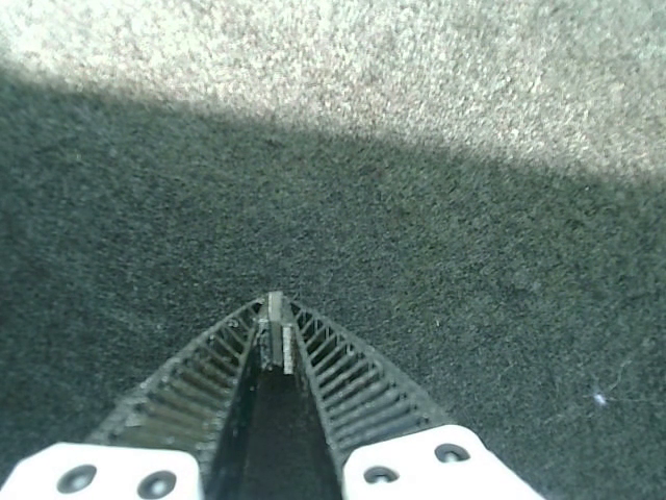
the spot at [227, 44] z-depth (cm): 12
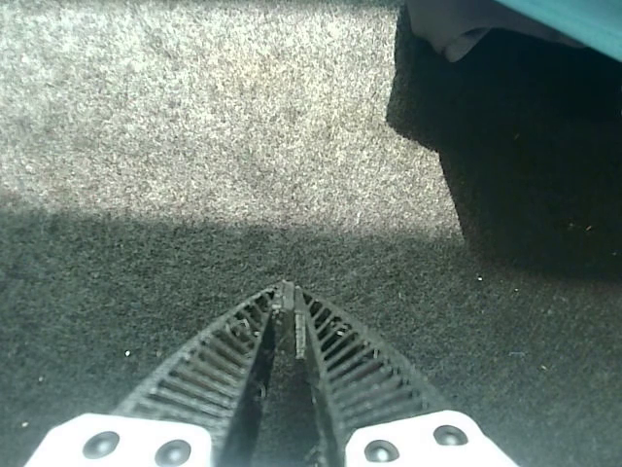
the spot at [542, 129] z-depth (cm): 15
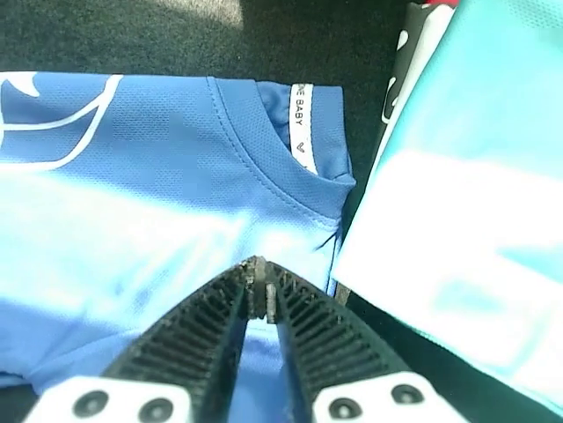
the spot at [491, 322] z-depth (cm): 14
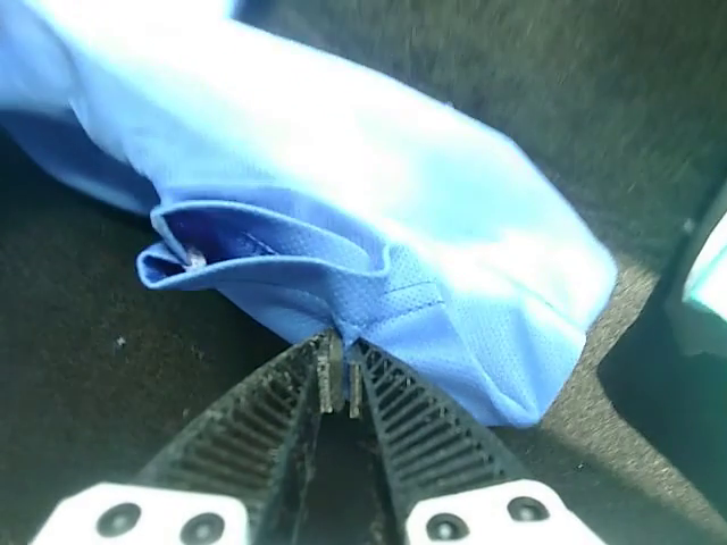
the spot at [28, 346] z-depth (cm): 23
